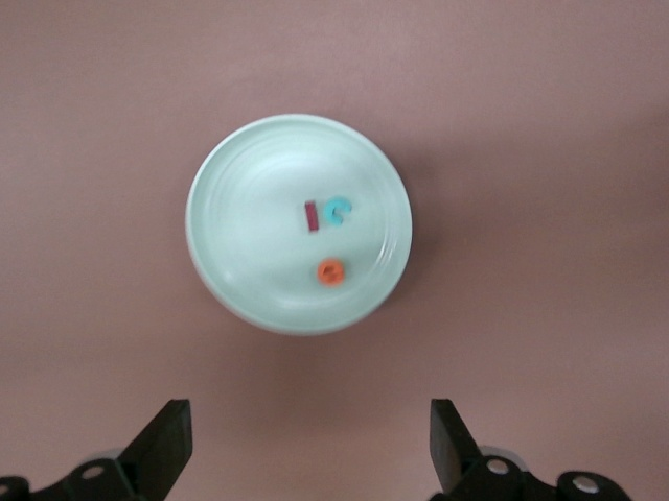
Along the camera's viewing axis, the green plate at (x=240, y=209) is 366 mm out.
The depth of the spot at pixel (x=503, y=214) is 372 mm.
Weighing the spot at pixel (x=417, y=16) against the spot at pixel (x=567, y=304) for camera distance, the nearer is the spot at pixel (x=417, y=16).
Relative to the camera, the spot at pixel (x=207, y=398) sits at a depth of 442 mm.
The spot at pixel (x=473, y=133) lies at roughly 348 mm from the camera.
From the viewpoint of this photo, the spot at pixel (x=140, y=259) is 391 mm away.
In camera coordinates, the spot at pixel (x=608, y=181) has a depth of 360 mm.
